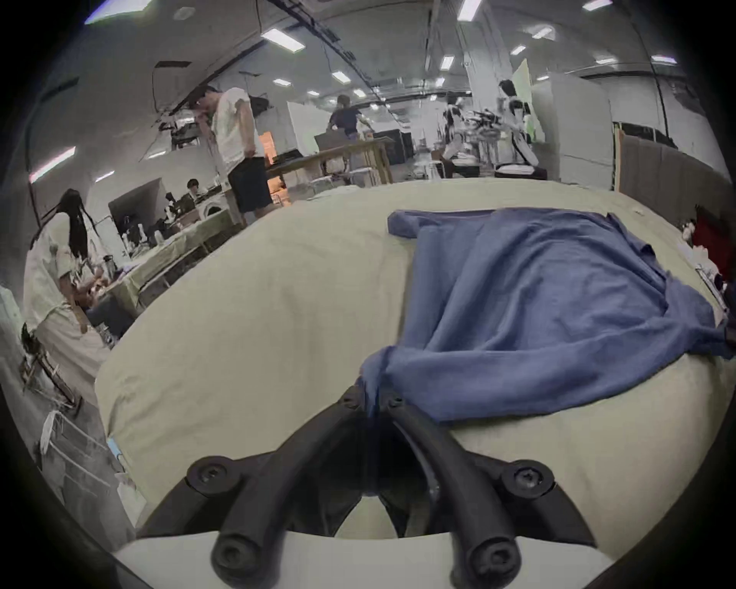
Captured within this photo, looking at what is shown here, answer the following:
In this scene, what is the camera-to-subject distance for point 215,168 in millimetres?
5246

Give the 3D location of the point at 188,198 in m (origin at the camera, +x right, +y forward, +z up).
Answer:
(-2.384, 2.046, 1.268)

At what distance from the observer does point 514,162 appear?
2367 millimetres

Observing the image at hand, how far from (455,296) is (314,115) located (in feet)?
27.359

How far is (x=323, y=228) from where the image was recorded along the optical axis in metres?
0.549

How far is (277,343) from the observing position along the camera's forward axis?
9.34 inches

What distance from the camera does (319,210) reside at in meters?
0.750

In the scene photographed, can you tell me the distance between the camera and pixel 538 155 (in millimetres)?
2248

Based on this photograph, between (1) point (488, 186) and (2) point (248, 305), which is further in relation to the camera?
(1) point (488, 186)

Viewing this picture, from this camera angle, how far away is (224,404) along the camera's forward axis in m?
0.176

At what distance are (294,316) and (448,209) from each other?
430 millimetres

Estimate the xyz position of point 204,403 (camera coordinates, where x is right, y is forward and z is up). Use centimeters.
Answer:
(-18.2, 17.7, -12.1)

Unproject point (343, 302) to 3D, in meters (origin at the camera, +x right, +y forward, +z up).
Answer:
(-0.032, 0.274, -0.009)

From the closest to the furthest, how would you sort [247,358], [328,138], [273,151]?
[247,358] < [328,138] < [273,151]

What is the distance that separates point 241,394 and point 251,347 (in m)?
0.067

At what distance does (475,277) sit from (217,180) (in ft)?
8.871

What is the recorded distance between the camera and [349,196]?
0.857m

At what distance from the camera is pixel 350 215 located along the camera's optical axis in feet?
1.958

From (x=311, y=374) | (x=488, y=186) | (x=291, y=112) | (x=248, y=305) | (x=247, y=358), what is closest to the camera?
(x=311, y=374)

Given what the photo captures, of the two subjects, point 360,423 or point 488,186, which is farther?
point 488,186

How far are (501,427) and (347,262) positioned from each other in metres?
0.309

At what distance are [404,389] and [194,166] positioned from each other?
26.459ft

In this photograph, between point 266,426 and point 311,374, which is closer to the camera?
point 266,426
